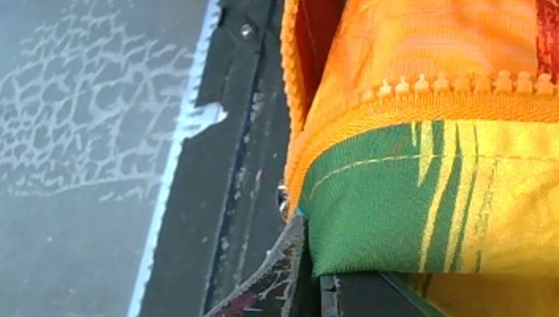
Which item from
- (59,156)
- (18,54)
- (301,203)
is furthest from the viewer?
(18,54)

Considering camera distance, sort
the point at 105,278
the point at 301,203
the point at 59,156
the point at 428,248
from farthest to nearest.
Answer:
the point at 59,156
the point at 105,278
the point at 301,203
the point at 428,248

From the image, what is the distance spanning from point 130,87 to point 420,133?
0.457 metres

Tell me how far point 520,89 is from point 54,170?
19.54 inches

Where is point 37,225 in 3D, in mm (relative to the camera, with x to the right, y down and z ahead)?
(-182, 51, 540)

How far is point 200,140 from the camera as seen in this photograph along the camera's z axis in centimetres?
46.8

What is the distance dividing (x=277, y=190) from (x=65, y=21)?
1.124ft

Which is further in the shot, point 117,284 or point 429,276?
point 117,284

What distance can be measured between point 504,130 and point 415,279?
0.027 meters

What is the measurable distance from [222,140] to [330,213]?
1.131 feet

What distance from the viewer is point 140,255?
1.494 feet

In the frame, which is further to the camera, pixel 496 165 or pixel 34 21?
pixel 34 21

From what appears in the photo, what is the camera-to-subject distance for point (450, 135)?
10.7 cm

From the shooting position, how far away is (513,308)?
10.8 cm

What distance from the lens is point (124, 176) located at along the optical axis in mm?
501

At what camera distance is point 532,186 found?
0.334ft

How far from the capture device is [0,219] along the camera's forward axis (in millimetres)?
573

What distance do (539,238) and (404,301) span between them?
0.024m

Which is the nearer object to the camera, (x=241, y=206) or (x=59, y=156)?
(x=241, y=206)

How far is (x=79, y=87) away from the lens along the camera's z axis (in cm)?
58.6

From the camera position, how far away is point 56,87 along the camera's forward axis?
0.609m

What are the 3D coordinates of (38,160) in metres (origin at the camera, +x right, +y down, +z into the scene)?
(-0.194, 0.001, 0.576)

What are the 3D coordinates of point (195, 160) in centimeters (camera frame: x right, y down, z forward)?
(-5.4, 0.1, 46.1)
